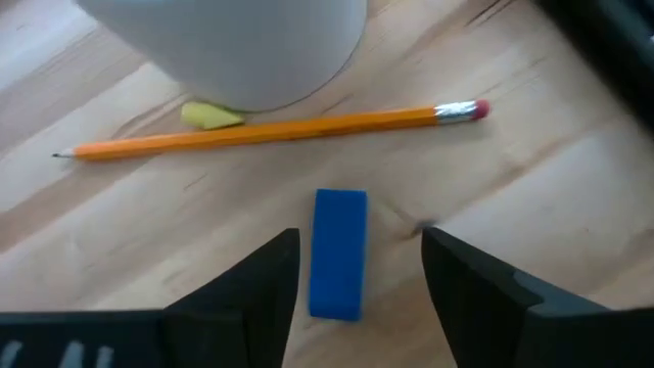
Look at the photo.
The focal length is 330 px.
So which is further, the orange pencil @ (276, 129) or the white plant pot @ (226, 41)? orange pencil
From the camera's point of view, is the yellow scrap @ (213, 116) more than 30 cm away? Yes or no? No
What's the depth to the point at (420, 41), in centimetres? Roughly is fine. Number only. 13
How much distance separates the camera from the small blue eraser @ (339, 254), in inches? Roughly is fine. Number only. 5
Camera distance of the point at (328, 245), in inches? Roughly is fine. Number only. 5
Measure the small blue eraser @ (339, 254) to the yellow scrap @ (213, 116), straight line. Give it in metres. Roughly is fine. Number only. 0.08
